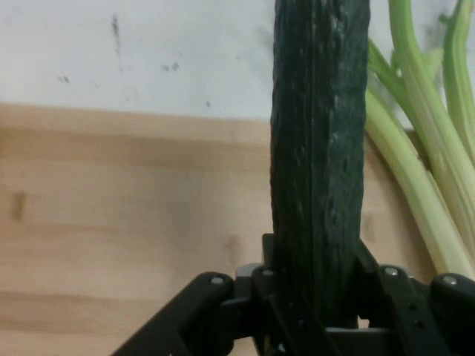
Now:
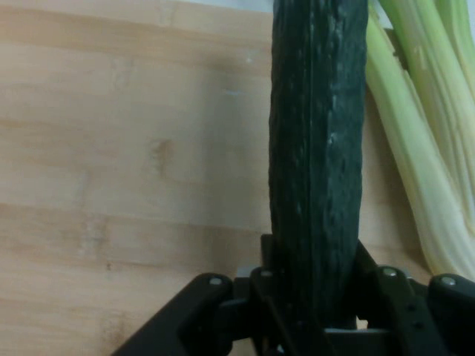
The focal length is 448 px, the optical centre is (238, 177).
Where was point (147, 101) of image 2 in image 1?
[216, 204]
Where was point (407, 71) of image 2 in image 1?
[430, 173]
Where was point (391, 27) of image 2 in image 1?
[412, 128]
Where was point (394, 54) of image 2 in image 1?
[418, 157]
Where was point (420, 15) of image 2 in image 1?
[437, 126]
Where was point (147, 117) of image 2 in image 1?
[217, 217]
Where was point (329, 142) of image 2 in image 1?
moved
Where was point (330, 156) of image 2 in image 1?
moved
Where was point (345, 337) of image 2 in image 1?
on the gripper
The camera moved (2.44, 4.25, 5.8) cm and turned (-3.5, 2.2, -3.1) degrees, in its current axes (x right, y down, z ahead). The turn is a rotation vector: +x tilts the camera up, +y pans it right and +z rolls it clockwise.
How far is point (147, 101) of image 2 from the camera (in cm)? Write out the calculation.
Same point in image 1: (216, 204)
Lens distortion: small
Without the rotation = (216, 204) rotated by (3.5, -2.2, 3.1) degrees = (198, 175)
Shift in y = 175 - 101 = 74 px
Pixels from centre = 175 - 177 = -2 px
Depth = (focal length · move down - pixels from centre · move ahead) / shift = (448 · 4.25 - (-2) · 5.8) / 74 = (1904 - (-11.6)) / 74 = 1915.6 / 74 = 25.9 cm
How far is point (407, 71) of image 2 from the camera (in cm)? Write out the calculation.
Same point in image 1: (430, 173)
Lens distortion: small
Without the rotation = (430, 173) rotated by (3.5, -2.2, 3.1) degrees = (411, 156)
Shift in y = 156 - 71 = 85 px
Pixels from centre = 156 - 177 = -21 px
Depth = (focal length · move down - pixels from centre · move ahead) / shift = (448 · 4.25 - (-21) · 5.8) / 85 = (1904 - (-121.8)) / 85 = 2025.8 / 85 = 23.8 cm
